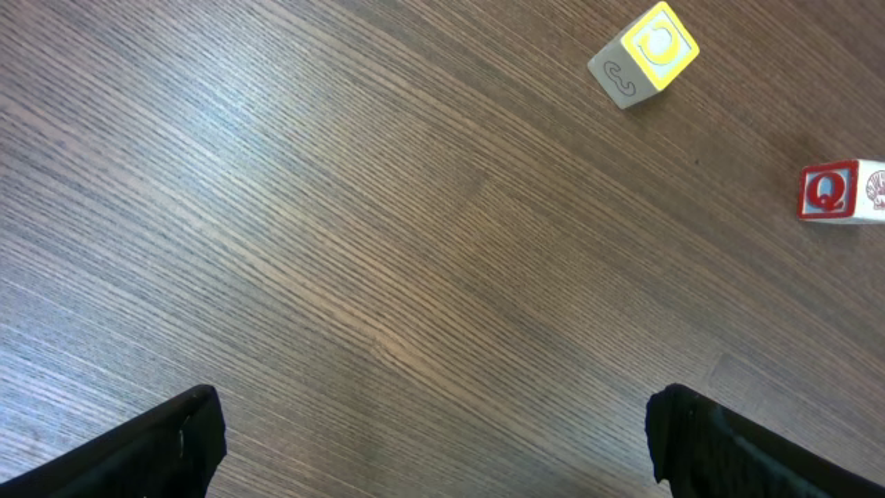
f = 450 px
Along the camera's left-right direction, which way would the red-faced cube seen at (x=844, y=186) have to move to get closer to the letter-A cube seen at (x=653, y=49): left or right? left
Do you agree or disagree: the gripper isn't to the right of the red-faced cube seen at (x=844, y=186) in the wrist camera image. agree
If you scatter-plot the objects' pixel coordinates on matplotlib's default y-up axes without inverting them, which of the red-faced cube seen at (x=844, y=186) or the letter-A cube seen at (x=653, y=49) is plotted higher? the red-faced cube
